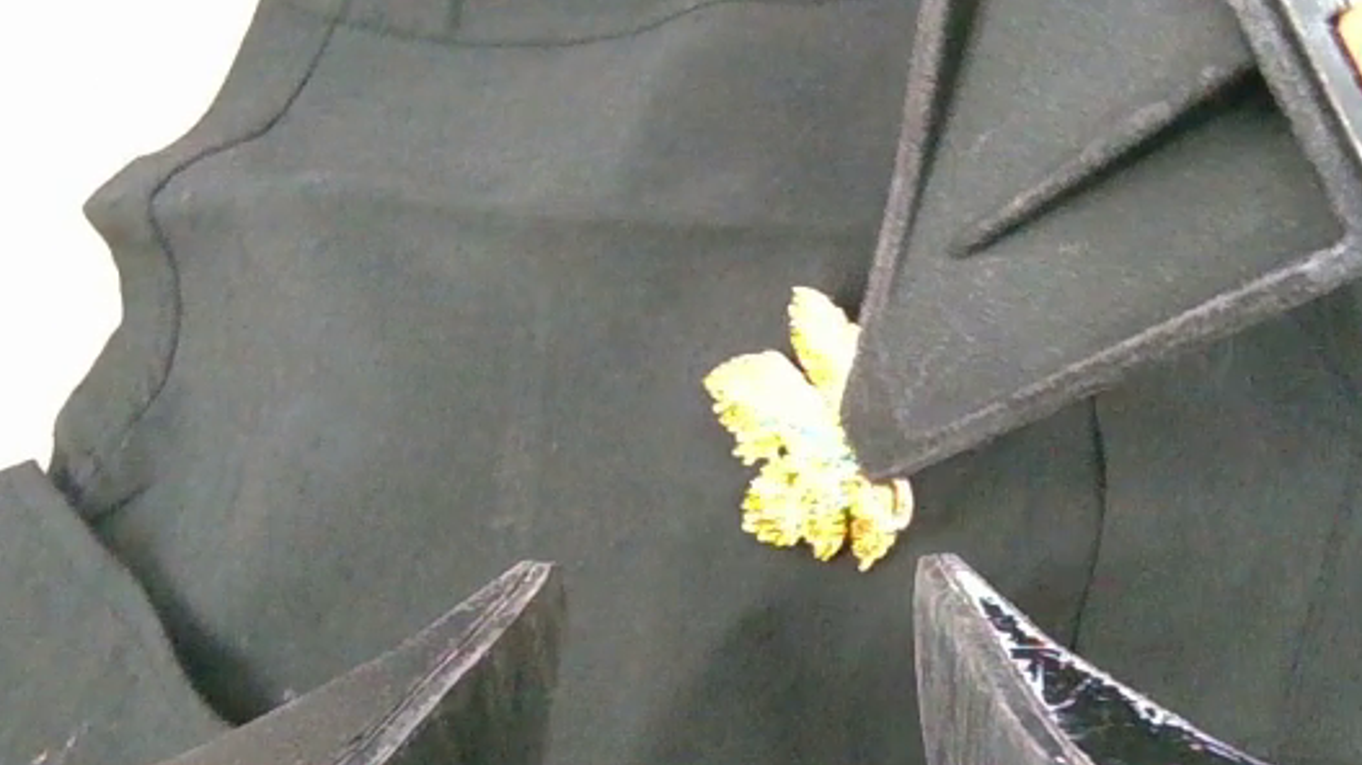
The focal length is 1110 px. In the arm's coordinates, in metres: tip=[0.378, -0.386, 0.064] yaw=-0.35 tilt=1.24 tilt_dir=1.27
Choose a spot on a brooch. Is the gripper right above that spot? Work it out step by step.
Brooch: pixel (802, 458)
Where the gripper would land: (779, 635)
Error right in the picture ≈ 0.005 m
Error up in the picture ≈ 0.026 m
Picture right, in the arm's axes = (cos(yaw), sin(yaw)) = (cos(-0.35), sin(-0.35)) = (0.939, -0.343)
Picture up, in the arm's axes = (-sin(yaw), cos(yaw)) = (0.343, 0.939)
Move = error right × picture right + error up × picture up = 0.005 × (0.939, -0.343) + 0.026 × (0.343, 0.939) = (0.014, 0.023) m
Target = tip + move = (0.378, -0.386) + (0.014, 0.023) = (0.392, -0.363) m
Distance to move = √(0.014² + 0.023²) = 0.027 m
Lined up (within 0.02 m)? 0.027 ≥ 0.02, so no
